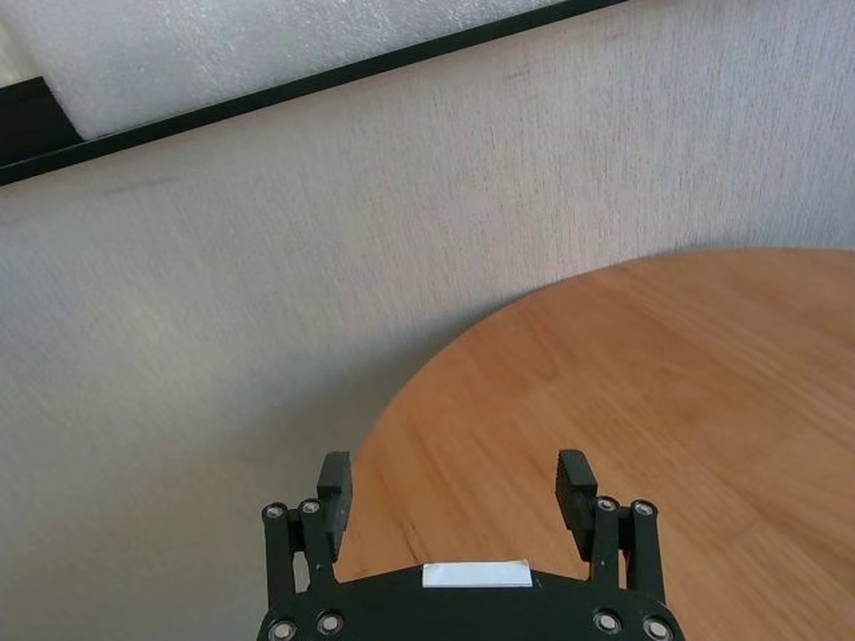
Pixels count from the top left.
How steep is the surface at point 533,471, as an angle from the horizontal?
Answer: Approx. 0 deg.
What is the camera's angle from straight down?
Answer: Approx. 54 deg.
